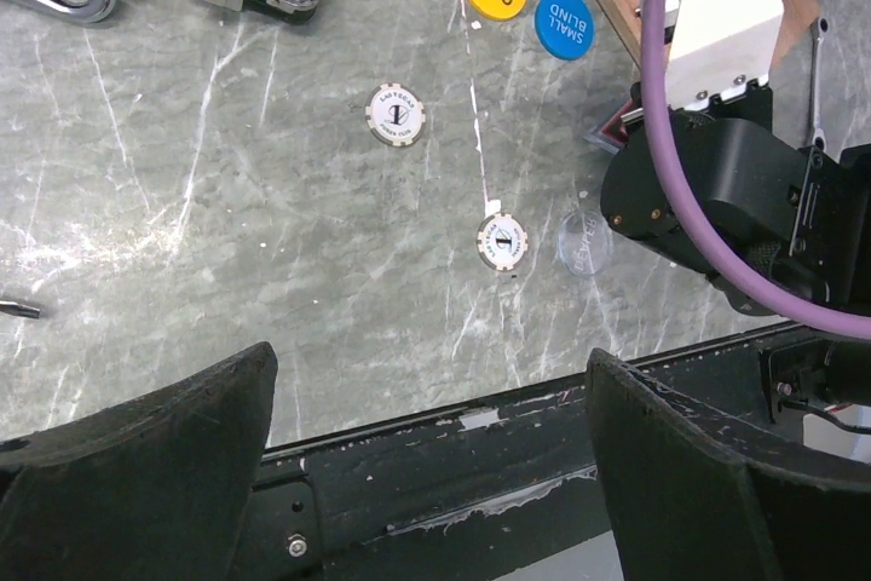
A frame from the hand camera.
Question: State the lateral offset of the wooden board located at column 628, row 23 with respect to the gripper tips.
Answer: 5.5 in right, roughly.

Question: how much further does the gripper need to advance to be level with the wooden board
Answer: 13.2 in.

